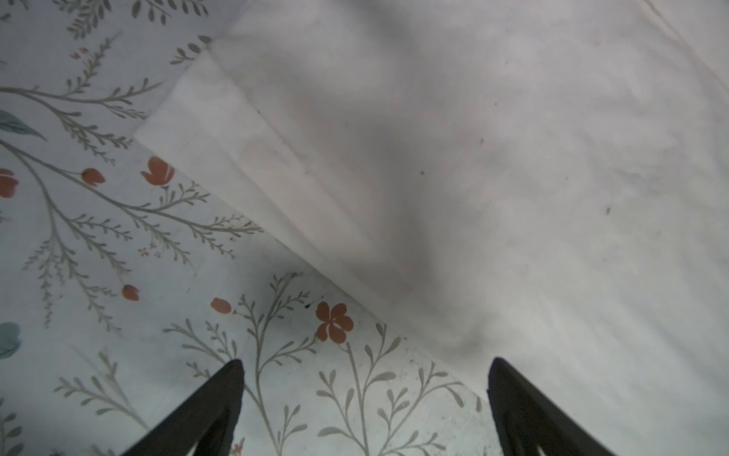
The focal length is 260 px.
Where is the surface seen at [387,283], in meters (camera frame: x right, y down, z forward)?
(0.011, 0.025, 0.125)

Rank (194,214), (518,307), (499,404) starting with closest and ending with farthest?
(499,404) < (194,214) < (518,307)

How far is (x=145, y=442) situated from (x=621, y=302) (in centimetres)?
21.2

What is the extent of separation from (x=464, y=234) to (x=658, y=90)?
13.6cm

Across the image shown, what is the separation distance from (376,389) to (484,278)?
0.075 meters

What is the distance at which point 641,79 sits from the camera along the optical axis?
14.0 cm

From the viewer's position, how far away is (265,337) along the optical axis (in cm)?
11.8

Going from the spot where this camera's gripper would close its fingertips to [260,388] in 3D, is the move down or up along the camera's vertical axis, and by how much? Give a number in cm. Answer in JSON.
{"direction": "down", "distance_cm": 1.8}

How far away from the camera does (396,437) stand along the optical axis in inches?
5.04

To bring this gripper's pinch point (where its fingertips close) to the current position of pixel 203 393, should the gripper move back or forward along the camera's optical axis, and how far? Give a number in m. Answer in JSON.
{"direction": "back", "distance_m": 0.018}

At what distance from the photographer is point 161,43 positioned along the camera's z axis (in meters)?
0.109

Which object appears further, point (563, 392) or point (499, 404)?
point (563, 392)

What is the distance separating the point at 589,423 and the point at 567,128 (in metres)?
0.152

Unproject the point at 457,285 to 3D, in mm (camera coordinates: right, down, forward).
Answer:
(47, 27, 130)

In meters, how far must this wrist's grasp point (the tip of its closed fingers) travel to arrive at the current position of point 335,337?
0.031

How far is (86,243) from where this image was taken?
0.349 ft

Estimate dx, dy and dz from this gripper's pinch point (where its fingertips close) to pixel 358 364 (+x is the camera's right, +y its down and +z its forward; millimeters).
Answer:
(-2, 11, 30)

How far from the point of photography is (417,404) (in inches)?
5.09

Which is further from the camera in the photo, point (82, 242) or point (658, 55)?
point (658, 55)

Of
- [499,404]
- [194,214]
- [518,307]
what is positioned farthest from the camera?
[518,307]

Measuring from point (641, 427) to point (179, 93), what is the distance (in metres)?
0.292

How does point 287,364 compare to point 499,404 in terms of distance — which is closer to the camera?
point 499,404

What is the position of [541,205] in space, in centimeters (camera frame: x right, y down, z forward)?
(9.2, -1.1, 13.4)

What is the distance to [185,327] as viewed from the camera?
0.370ft

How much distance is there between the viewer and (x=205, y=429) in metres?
0.073

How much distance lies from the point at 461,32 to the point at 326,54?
0.068m

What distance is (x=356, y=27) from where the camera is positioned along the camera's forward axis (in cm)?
11.9
